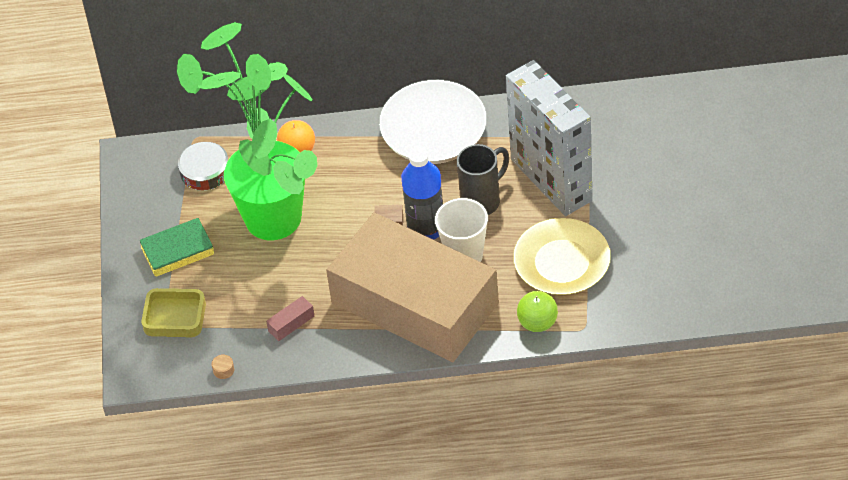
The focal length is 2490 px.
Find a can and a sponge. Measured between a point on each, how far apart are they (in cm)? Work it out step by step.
Can: pixel (203, 166), depth: about 417.2 cm
Sponge: pixel (176, 247), depth: about 408.2 cm
Gap across the image: about 14.0 cm
Depth gap = 417.2 - 408.2 = 9.0 cm
Distance = sqrt(gap across the image^2 + depth gap^2) = sqrt(14.0^2 + 9.0^2) = 16.6 cm
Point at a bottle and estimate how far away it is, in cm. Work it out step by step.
Location: (421, 193)
Opposite edges: (403, 195), (441, 191)
Apparent size = sqrt((441 - 403)^2 + (195 - 191)^2) = 38 px
Actual size: about 6.1 cm
Distance = focal length * actual size / apparent size = 2490 * 6.1 / 38 = 399.7 cm
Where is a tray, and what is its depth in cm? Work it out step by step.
Location: (173, 312)
Opposite edges: (143, 312), (204, 312)
Apparent size = 204 - 143 = 61 px
Actual size: about 10.2 cm
Distance = focal length * actual size / apparent size = 2490 * 10.2 / 61 = 416.4 cm
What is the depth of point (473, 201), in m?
4.005
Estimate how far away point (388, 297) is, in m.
3.906
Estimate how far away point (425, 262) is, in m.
3.945
